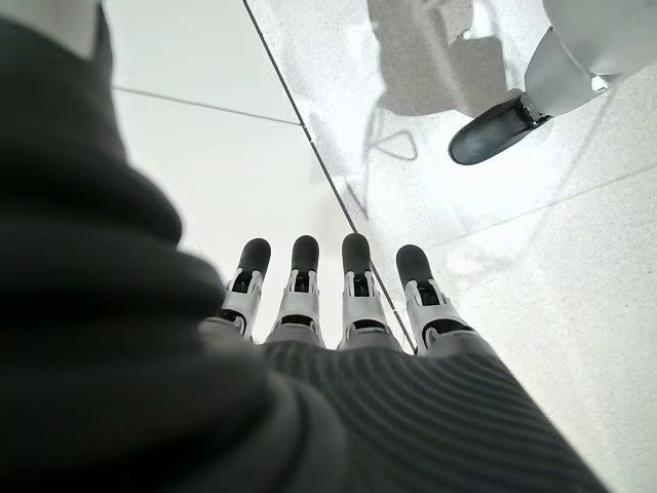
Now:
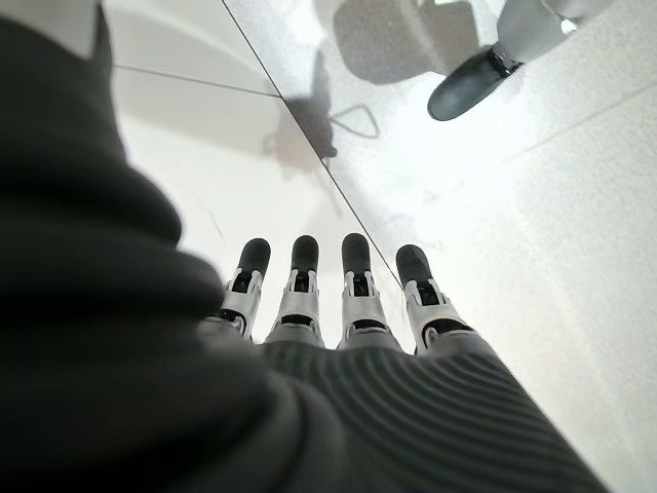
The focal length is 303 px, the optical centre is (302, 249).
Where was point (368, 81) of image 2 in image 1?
[390, 117]
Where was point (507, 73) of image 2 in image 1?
[534, 124]
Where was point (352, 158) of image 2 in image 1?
[366, 191]
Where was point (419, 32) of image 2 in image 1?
[447, 75]
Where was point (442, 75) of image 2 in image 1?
[467, 119]
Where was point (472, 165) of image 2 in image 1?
[490, 213]
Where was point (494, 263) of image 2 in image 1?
[505, 318]
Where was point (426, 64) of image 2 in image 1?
[451, 106]
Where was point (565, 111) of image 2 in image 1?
[593, 169]
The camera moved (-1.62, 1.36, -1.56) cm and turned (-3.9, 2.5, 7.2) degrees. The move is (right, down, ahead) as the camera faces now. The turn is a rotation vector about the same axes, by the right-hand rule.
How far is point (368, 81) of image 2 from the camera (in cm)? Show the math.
Same point in image 1: (390, 117)
Lens distortion: small
Without the rotation = (390, 117) rotated by (3.9, -2.5, -7.2) degrees = (360, 84)
Shift in x = 360 - 368 = -8 px, too small to triangulate
Estimated depth ~ 52.0 cm
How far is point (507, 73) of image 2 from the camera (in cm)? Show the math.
Same point in image 1: (534, 124)
Lens distortion: small
Without the rotation = (534, 124) rotated by (3.9, -2.5, -7.2) degrees = (502, 76)
Shift in x = 502 - 507 = -5 px, too small to triangulate
Estimated depth ~ 43.0 cm
